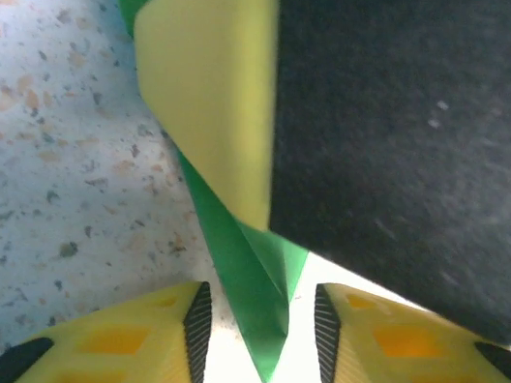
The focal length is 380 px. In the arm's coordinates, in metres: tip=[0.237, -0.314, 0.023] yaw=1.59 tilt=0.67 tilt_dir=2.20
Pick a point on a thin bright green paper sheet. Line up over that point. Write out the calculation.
Thin bright green paper sheet: at (249, 280)
Going straight down, the gripper lands at: (249, 291)
Error right in the image ≈ 0.000 m
Error up in the image ≈ 0.003 m
Image right, in the arm's axes = (cos(yaw), sin(yaw)) = (cos(1.59), sin(1.59)) = (-0.019, 1.000)
Image up, in the arm's axes = (-sin(yaw), cos(yaw)) = (-1.000, -0.019)
Move = error right × image right + error up × image up = 0.000 × (-0.019, 1.000) + 0.003 × (-1.000, -0.019) = (-0.003, 0.000) m
Target = tip + move = (0.237, -0.314) + (-0.003, 0.000) = (0.234, -0.314) m
Length of the move = √((-0.003)² + 0.000²) = 0.003 m
Lined up before the move (within 0.02 m)? 0.003 < 0.02, so yes
